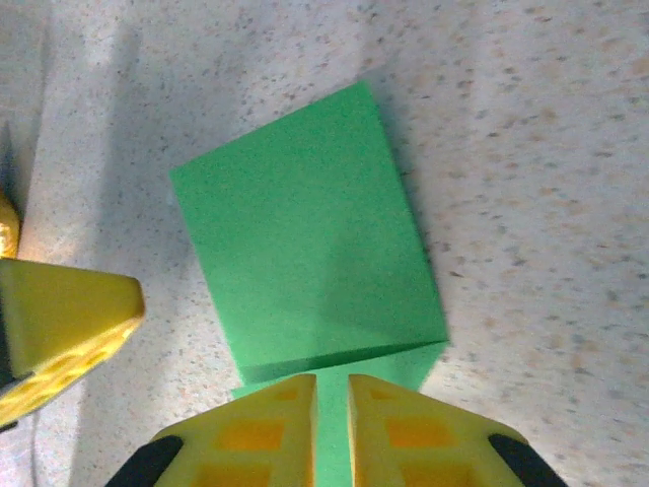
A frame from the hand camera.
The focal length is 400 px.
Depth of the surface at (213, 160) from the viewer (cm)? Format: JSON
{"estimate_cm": 17}
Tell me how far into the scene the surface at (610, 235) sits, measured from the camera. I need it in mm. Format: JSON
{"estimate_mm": 112}
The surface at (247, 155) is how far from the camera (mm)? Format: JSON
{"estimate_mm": 163}
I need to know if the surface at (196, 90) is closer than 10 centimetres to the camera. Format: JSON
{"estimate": false}
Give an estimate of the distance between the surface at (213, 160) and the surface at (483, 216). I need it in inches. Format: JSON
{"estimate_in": 4}
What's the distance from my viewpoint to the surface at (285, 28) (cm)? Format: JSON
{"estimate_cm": 18}
